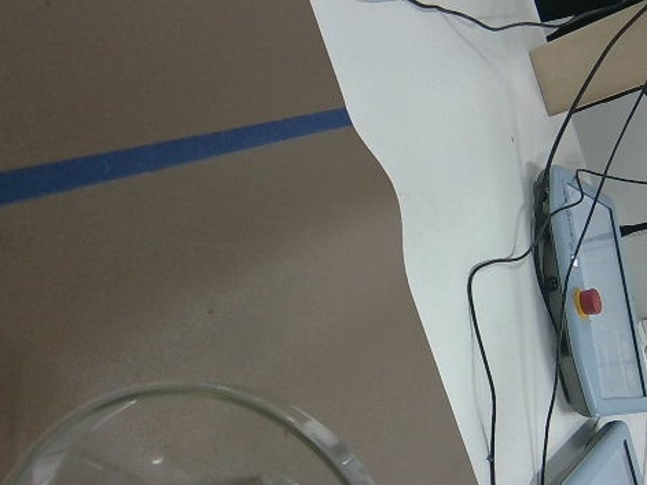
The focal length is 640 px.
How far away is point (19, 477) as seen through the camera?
18.2 cm

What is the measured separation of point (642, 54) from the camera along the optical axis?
782mm

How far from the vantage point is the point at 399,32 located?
601 millimetres

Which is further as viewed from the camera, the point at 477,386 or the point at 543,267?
the point at 543,267

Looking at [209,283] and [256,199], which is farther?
[256,199]

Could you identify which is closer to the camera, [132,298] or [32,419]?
[32,419]

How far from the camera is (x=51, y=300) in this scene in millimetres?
200

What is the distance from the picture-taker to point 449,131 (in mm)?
634

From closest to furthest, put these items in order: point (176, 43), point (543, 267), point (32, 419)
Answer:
point (32, 419) < point (176, 43) < point (543, 267)

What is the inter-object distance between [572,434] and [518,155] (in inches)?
12.77

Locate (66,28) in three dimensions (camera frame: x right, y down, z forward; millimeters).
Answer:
(-89, -74, 225)

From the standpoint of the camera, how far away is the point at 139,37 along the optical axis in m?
0.247

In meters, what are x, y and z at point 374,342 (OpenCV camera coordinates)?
(0.025, 0.049, 0.309)

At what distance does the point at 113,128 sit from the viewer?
230 mm

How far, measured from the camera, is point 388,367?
12.32 inches

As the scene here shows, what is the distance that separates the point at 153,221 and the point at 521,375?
0.500 metres

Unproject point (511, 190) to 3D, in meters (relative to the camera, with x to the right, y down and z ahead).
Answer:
(0.212, -0.059, 0.715)

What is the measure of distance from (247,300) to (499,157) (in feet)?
1.701

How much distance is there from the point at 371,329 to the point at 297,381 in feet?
0.188

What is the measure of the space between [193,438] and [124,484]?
0.027 metres

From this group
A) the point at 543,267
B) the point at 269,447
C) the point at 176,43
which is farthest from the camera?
the point at 543,267

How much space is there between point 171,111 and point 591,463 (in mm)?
587

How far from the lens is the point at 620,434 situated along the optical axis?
711mm
